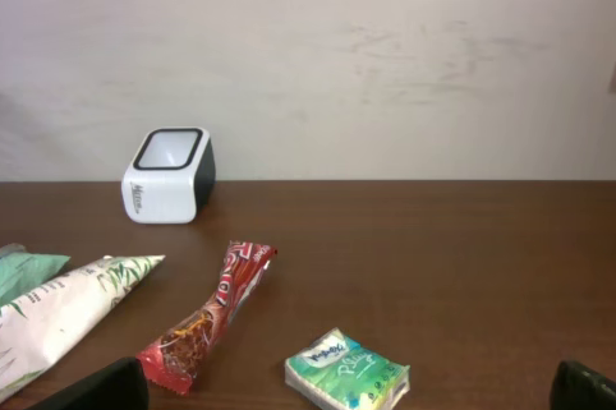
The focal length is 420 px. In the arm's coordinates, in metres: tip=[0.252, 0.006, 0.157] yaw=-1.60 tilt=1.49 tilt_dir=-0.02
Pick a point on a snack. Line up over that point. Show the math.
Snack: at (173, 358)
Where the gripper would land: below the image
Gap right in the image: about -0.134 m
Gap up in the image: about 0.152 m
Image right, in the arm's axes = (cos(yaw), sin(yaw)) = (cos(-1.60), sin(-1.60)) = (-0.029, -1.000)
Image up, in the arm's axes = (-sin(yaw), cos(yaw)) = (1.000, -0.029)
Move = gap right * image right + gap up * image up = -0.134 * (-0.029, -1.000) + 0.152 * (1.000, -0.029) = (0.156, 0.130) m
New position = tip + move = (0.252, 0.006) + (0.156, 0.130) = (0.408, 0.136) m
Distance to move = sqrt(0.156^2 + 0.130^2) = 0.203 m
Lined up already (within 0.02 m)? 0.203 >= 0.02, so no
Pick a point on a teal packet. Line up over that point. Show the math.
Teal packet: at (345, 377)
Where the gripper would land: below the image
Gap right in the image: about -0.005 m
Gap up in the image: about 0.126 m
Image right, in the arm's axes = (cos(yaw), sin(yaw)) = (cos(-1.60), sin(-1.60)) = (-0.029, -1.000)
Image up, in the arm's axes = (-sin(yaw), cos(yaw)) = (1.000, -0.029)
Move = gap right * image right + gap up * image up = -0.005 * (-0.029, -1.000) + 0.126 * (1.000, -0.029) = (0.126, 0.001) m
New position = tip + move = (0.252, 0.006) + (0.126, 0.001) = (0.378, 0.007) m
Distance to move = sqrt(0.126^2 + 0.001^2) = 0.126 m
Lined up already (within 0.02 m)? 0.126 >= 0.02, so no
